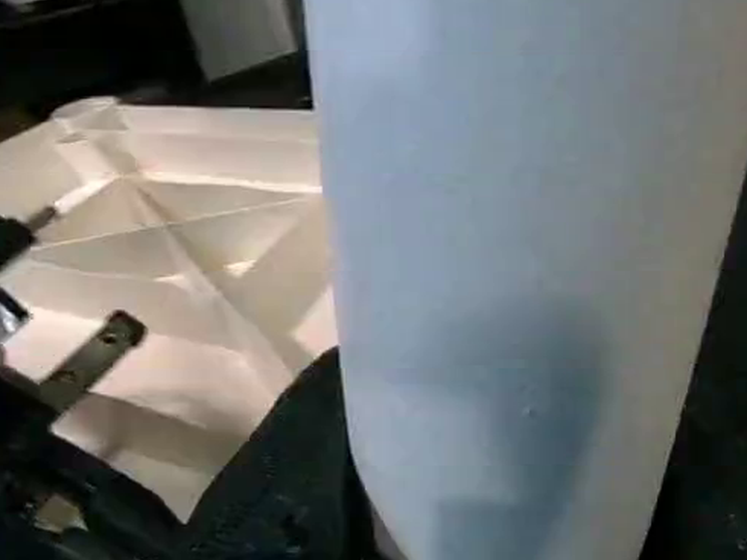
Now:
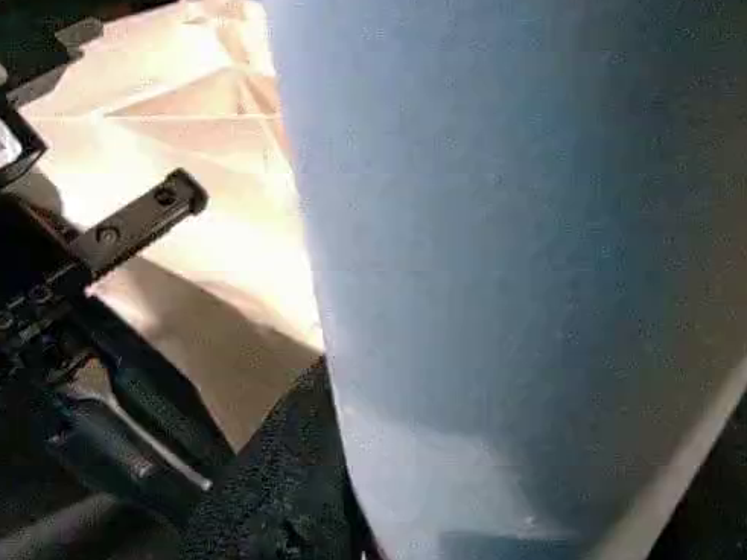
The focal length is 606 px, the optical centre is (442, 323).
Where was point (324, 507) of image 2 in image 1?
on the gripper
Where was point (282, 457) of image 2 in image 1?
on the gripper
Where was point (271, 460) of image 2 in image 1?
on the gripper
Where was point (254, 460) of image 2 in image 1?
on the gripper
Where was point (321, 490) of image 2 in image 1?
on the gripper
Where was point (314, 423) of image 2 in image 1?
on the gripper
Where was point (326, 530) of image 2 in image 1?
on the gripper
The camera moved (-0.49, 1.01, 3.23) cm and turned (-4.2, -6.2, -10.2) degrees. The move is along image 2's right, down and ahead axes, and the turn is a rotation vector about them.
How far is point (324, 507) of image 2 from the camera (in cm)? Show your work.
In image 1: it moves with the camera, so can't triangulate
Estimated depth ≈ 6.8 cm
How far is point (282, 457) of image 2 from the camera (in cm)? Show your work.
In image 1: it moves with the camera, so can't triangulate
Estimated depth ≈ 7.2 cm
